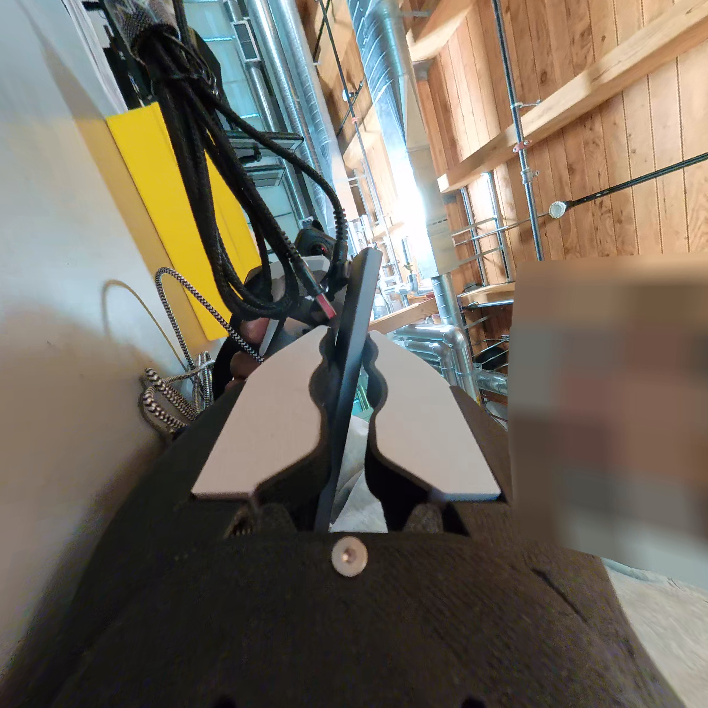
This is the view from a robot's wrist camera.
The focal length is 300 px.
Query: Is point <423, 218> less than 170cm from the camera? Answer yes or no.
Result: No
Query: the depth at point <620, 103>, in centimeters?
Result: 193.1cm
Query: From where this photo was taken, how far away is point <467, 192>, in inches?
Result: 127.3in
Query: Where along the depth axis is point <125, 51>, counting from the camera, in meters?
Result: 1.856m
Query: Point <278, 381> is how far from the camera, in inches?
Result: 3.7in
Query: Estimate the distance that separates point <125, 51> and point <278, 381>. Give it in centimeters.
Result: 294.9cm
